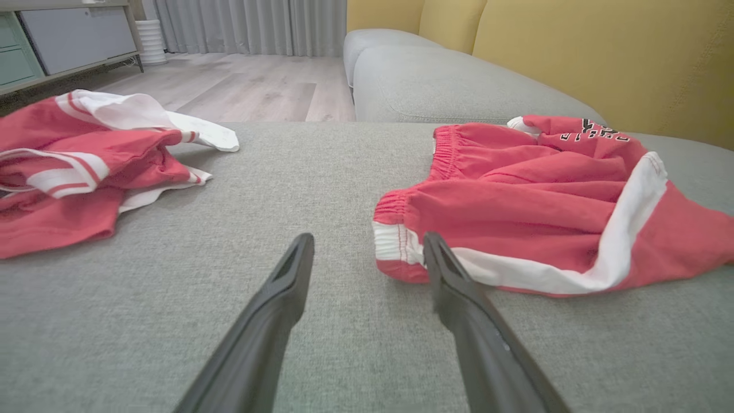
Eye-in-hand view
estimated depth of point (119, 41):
198.3 cm.
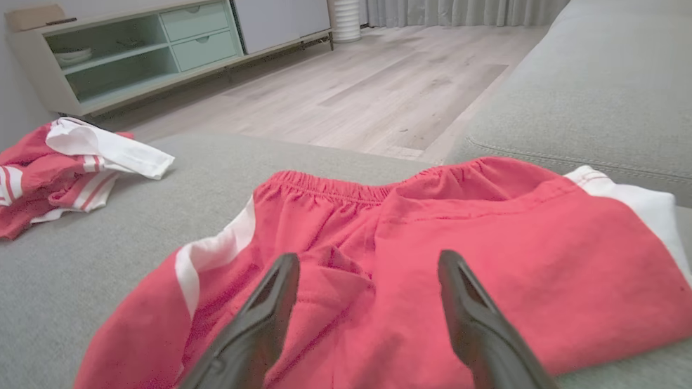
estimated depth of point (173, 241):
27.7 cm.
